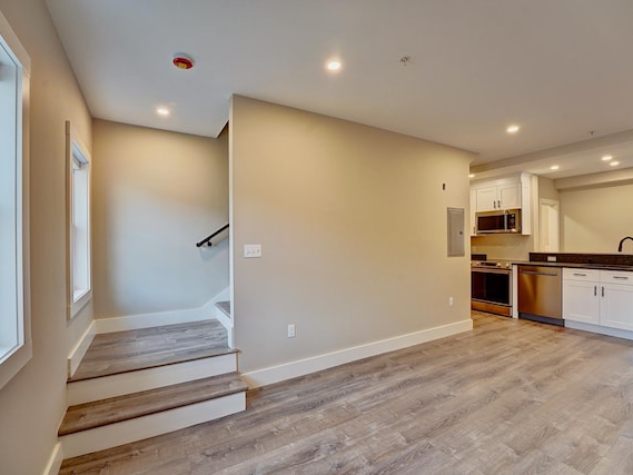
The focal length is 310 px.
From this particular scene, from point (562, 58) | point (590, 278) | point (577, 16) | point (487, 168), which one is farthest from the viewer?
point (487, 168)

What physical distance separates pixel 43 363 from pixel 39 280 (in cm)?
47

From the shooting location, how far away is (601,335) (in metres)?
4.37

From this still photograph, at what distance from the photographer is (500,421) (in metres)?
2.33

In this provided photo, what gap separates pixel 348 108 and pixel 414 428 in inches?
113

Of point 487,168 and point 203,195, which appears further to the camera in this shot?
point 487,168

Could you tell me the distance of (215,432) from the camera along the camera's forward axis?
2.20 meters

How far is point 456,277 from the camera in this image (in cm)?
448

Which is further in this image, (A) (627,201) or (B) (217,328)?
(A) (627,201)

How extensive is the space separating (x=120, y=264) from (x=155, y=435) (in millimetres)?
1999

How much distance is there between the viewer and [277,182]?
2976 millimetres

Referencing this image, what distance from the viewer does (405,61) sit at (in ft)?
7.64

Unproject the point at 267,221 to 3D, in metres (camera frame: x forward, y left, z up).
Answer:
(2.92, 0.47, 0.15)

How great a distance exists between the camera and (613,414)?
242 cm

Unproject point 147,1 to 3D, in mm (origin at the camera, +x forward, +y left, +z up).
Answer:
(1688, 947, 1320)

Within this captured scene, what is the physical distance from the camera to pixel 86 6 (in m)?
1.71

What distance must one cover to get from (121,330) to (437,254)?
159 inches

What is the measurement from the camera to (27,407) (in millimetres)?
1447

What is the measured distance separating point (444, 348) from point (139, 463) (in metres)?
3.31

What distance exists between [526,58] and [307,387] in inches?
127

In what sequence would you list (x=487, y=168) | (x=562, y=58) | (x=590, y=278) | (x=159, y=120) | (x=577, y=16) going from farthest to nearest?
(x=487, y=168) → (x=590, y=278) → (x=159, y=120) → (x=562, y=58) → (x=577, y=16)

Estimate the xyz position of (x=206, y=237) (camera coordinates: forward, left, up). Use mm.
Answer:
(3933, 1432, 1)

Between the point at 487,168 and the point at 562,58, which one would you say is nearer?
the point at 562,58
